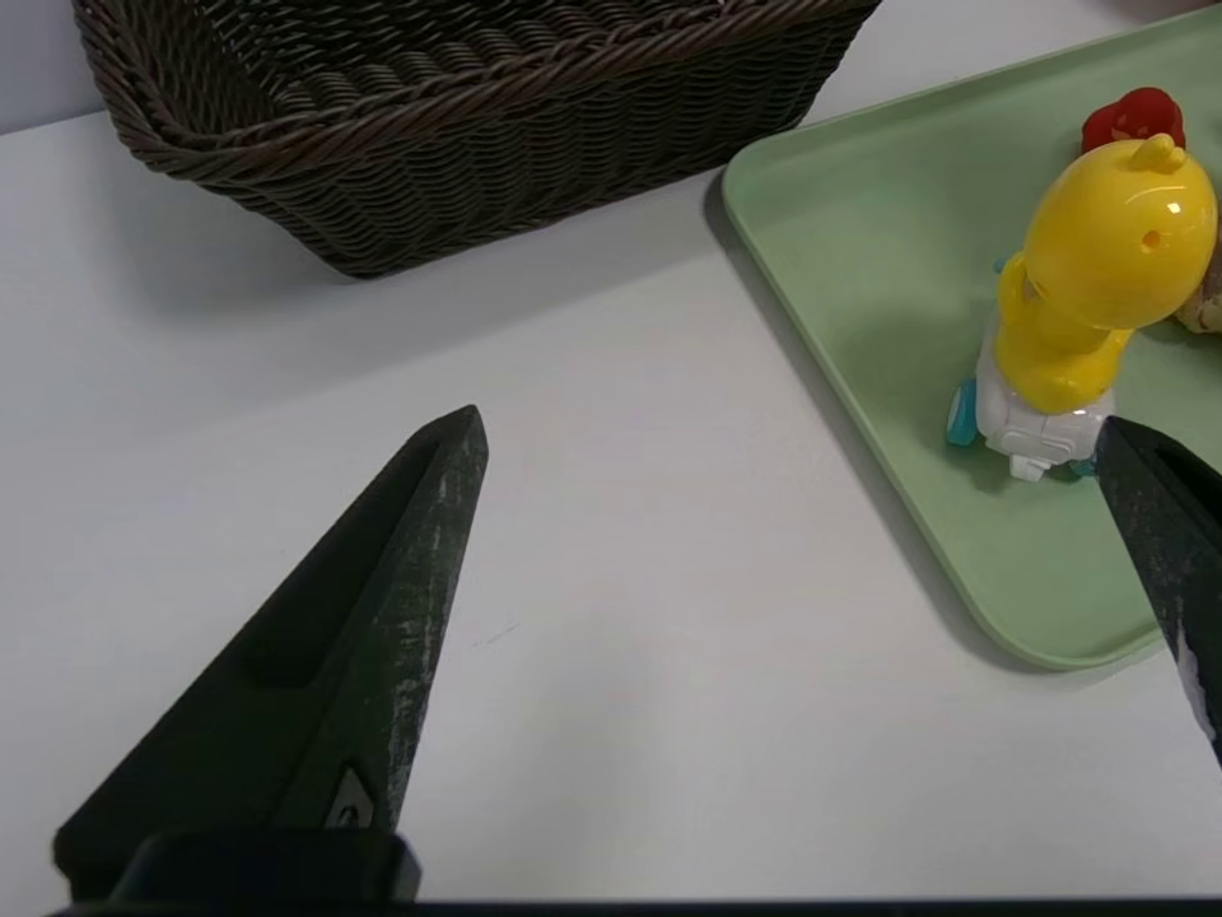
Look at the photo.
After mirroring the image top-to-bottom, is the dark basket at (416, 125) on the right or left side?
left
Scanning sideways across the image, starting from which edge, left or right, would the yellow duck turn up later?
left
